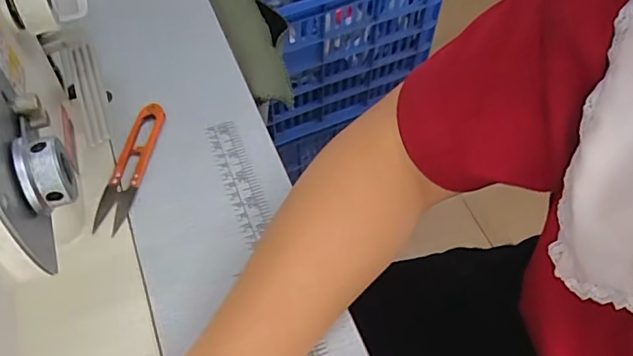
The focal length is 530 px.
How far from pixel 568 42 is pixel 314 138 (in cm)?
80.9

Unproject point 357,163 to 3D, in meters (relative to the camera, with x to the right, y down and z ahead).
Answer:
(0.027, -0.009, 0.347)

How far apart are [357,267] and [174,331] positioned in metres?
0.13

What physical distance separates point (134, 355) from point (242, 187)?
0.474ft

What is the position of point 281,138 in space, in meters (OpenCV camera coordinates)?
(-0.067, -0.075, 1.012)

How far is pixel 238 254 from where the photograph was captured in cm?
39.1

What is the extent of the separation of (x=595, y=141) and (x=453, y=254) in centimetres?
36.3

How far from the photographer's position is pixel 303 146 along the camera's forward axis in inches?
42.04

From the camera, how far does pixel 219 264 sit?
0.39 meters

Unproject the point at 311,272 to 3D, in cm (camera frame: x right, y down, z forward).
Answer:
(-0.3, 5.8, 32.6)

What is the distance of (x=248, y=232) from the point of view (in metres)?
0.40

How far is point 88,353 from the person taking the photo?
0.35m

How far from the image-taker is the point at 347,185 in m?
0.34

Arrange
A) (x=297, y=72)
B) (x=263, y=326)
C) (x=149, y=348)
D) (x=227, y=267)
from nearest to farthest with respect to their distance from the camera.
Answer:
(x=263, y=326), (x=149, y=348), (x=227, y=267), (x=297, y=72)

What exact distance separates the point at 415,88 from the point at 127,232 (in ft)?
0.76

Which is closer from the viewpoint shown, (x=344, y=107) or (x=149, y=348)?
(x=149, y=348)

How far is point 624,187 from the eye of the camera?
9.76 inches

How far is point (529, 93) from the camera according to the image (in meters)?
0.29

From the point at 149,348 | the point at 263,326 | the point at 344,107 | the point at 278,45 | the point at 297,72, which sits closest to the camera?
the point at 263,326

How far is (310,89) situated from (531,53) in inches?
27.15

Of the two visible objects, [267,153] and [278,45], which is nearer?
[267,153]

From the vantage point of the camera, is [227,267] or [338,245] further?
[227,267]

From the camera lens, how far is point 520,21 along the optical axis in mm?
289
